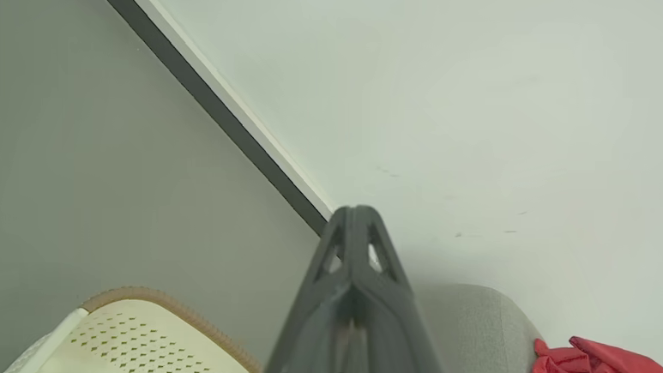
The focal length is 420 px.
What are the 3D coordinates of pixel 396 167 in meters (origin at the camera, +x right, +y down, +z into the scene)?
(0.116, -0.033, 0.720)

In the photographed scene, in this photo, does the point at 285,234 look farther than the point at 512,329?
Yes

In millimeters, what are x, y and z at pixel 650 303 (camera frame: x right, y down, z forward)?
(652, 239, 787)

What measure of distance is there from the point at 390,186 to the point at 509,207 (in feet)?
0.701

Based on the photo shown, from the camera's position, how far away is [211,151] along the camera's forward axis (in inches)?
28.11

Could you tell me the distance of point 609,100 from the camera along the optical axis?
58.2 cm

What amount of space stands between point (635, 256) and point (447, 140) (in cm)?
43.6

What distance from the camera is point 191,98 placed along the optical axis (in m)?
0.715

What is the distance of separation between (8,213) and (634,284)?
3.316ft

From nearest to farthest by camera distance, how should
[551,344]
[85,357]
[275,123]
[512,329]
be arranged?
[85,357]
[512,329]
[275,123]
[551,344]

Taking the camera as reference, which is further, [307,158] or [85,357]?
[307,158]

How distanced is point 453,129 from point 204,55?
1.347 feet

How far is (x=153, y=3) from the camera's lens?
2.058 feet

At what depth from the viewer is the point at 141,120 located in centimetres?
62.4

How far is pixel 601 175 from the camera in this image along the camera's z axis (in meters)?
0.652

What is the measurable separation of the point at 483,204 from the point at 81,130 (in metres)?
0.632

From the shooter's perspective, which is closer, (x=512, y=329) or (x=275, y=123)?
(x=512, y=329)

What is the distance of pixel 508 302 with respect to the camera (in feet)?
2.237

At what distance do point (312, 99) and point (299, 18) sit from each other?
0.125 metres

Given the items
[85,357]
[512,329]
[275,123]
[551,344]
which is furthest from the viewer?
[551,344]

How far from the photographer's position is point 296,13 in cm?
60.1

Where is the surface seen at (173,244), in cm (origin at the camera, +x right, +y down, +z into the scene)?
(-22.2, 8.3, 59.4)

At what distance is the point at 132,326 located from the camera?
1.350 ft
